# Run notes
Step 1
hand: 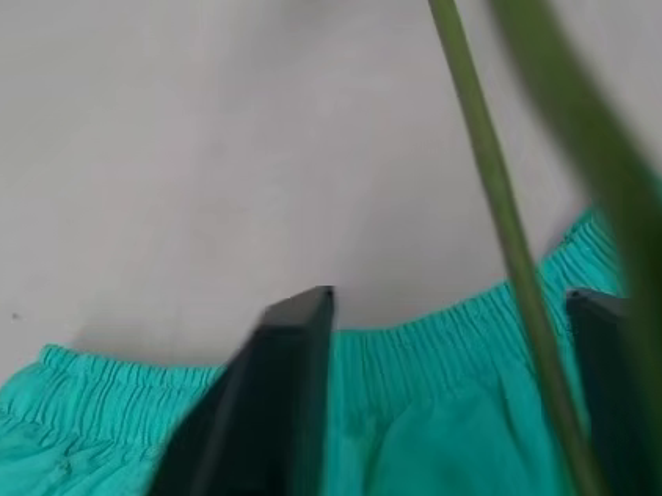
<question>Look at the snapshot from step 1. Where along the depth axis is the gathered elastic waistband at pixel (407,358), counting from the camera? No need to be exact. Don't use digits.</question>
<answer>One hundred seventy-nine millimetres</answer>
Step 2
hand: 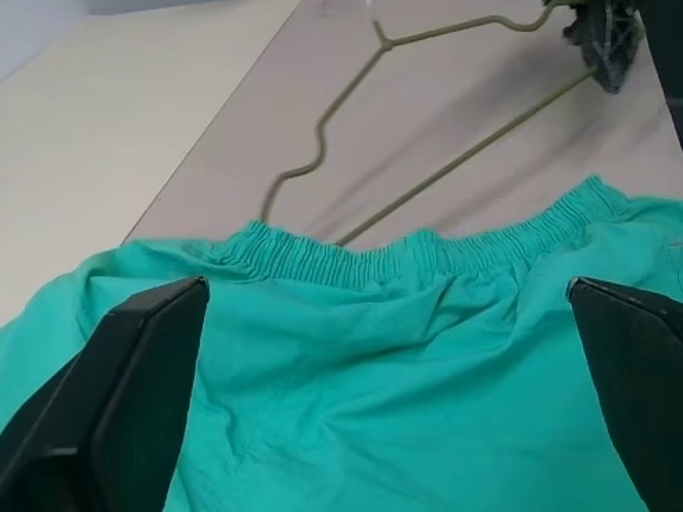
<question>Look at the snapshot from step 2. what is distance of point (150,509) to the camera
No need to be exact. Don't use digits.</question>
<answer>Seventy-three millimetres</answer>
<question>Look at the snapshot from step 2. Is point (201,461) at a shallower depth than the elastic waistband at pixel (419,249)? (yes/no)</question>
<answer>Yes</answer>
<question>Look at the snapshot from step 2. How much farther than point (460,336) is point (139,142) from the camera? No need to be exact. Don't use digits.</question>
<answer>Two hundred forty-four millimetres</answer>
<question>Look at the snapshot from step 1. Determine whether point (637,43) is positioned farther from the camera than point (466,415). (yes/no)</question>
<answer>Yes</answer>
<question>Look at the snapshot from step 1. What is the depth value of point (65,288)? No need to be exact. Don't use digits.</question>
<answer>Two hundred forty-one millimetres</answer>
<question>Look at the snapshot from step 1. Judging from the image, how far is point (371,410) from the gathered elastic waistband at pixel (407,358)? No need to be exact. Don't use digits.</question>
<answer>Nineteen millimetres</answer>
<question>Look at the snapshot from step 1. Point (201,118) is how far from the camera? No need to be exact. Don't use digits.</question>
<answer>Two hundred sixty-nine millimetres</answer>
